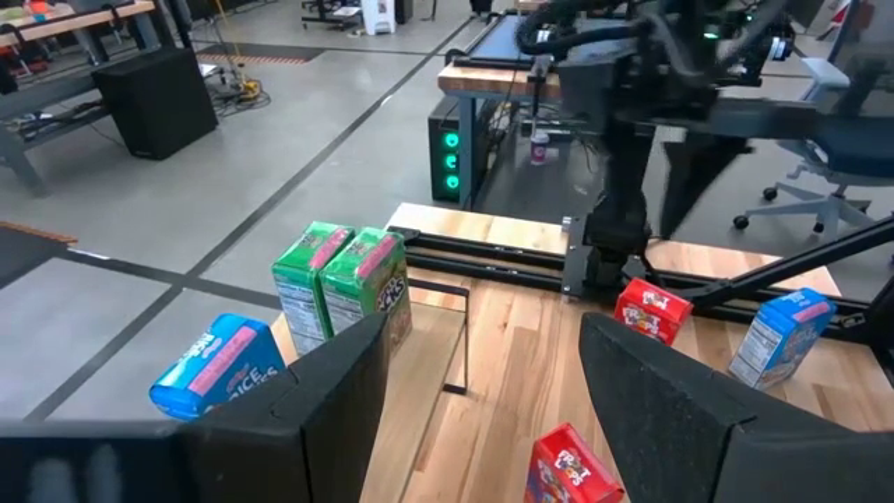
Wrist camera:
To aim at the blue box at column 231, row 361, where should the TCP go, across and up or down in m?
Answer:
0.154 m to the left; 0.111 m down
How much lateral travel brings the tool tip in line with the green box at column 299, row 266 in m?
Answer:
0.134 m to the left
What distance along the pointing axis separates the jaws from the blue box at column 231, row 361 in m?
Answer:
0.157 m
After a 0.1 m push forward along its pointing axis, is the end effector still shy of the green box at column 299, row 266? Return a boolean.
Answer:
true
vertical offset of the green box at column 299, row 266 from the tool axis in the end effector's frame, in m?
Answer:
0.079 m down
